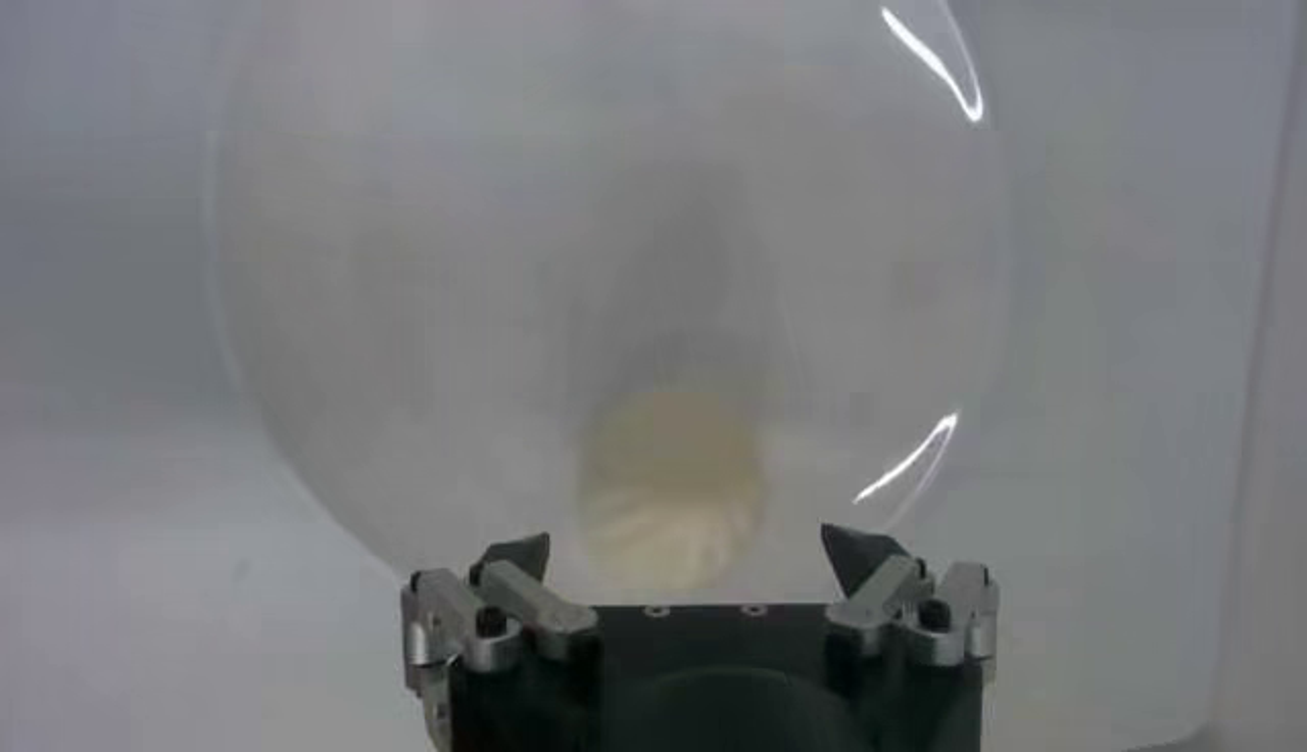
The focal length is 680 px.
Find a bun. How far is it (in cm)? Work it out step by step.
Location: (670, 491)
Edges: (671, 387), (671, 589)
Apparent size = 589 - 387 = 202 px
Actual size: about 8.8 cm
Distance = focal length * actual size / apparent size = 680 * 8.8 / 202 = 29.6 cm
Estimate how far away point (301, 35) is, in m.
0.223
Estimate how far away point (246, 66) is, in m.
0.222
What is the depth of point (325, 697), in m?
0.269
